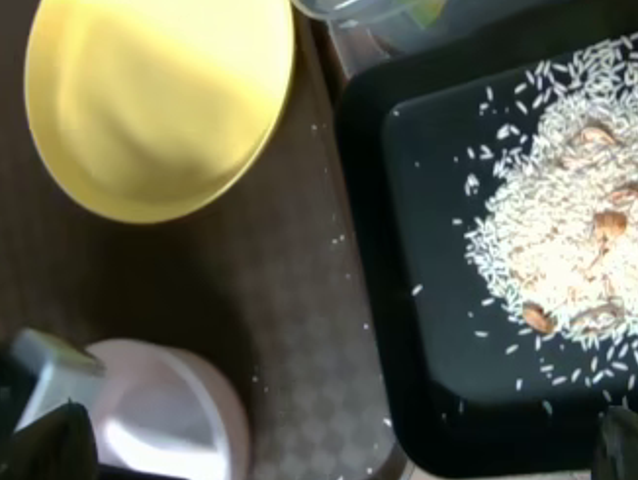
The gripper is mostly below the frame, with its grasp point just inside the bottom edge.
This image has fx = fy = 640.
Which side of the fingers is the dark brown serving tray seen at (x=227, y=283) on, and how far over?
Answer: left: 2.5 inches
tcp to the yellow plate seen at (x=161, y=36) along the approach axis, how far
Answer: about 12.5 inches
Lining up with the yellow plate — what's the left/right and up/down move for the gripper?
Answer: left: 4.2 inches, up: 0.7 inches
how far is the dark brown serving tray seen at (x=227, y=283) in front of gripper along the direction its pointing
Answer: about 9.5 inches
